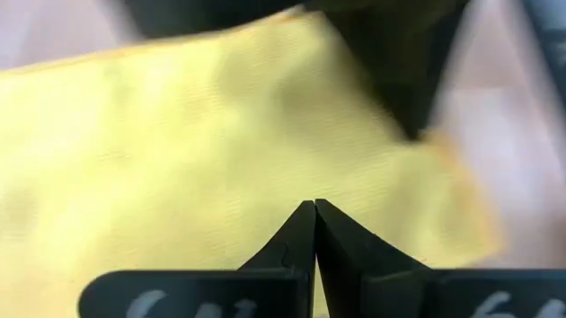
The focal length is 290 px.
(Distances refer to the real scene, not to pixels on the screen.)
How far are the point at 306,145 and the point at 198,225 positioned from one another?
2.46 inches

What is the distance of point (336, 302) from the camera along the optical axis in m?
0.075

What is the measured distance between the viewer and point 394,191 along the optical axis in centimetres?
13.8

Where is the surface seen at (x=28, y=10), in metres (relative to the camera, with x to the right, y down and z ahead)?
(-0.149, -0.087, 0.171)

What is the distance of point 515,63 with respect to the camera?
0.554 feet

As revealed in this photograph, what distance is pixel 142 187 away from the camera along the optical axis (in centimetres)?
13.3

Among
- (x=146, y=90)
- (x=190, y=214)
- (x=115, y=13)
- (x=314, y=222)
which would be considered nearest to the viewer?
(x=314, y=222)

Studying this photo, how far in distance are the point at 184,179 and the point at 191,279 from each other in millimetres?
107

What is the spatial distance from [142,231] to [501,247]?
162 mm

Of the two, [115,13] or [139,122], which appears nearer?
[139,122]

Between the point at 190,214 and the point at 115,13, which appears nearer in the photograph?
the point at 190,214

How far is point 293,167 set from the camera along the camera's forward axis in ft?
0.455

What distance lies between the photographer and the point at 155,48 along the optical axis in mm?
161

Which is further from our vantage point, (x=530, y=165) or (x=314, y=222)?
(x=530, y=165)

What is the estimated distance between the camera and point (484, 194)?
140 mm

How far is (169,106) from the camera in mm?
148

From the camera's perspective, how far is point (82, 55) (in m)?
0.161

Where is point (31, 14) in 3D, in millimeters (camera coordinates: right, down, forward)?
(-146, -84, 170)

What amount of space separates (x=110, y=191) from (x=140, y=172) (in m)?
0.015

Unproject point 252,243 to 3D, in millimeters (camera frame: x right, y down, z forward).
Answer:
(-13, 37, 127)

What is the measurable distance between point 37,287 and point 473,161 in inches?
8.11

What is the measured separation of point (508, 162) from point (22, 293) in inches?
9.01

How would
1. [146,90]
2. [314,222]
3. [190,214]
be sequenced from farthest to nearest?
[146,90], [190,214], [314,222]
